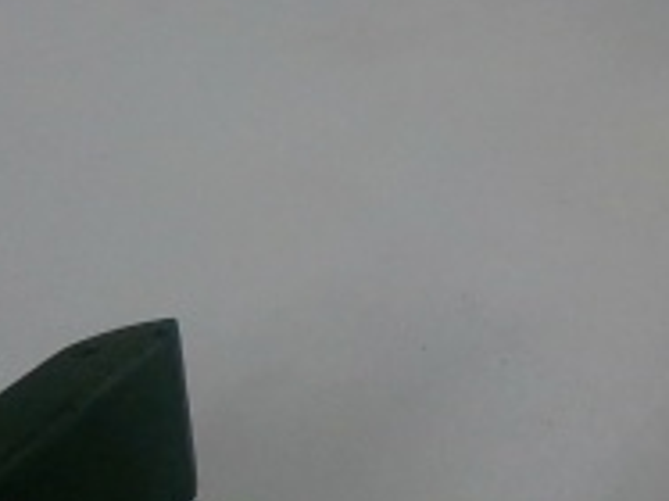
<question>Is the surface at 513,309 out past 8 centimetres from the camera?</question>
<answer>yes</answer>
<question>Where along the depth axis is the surface at 470,452, counting from the camera? [cm]</question>
<answer>16.4 centimetres</answer>
<question>Range to the surface at 635,413? [cm]</question>
<answer>17.3 centimetres</answer>
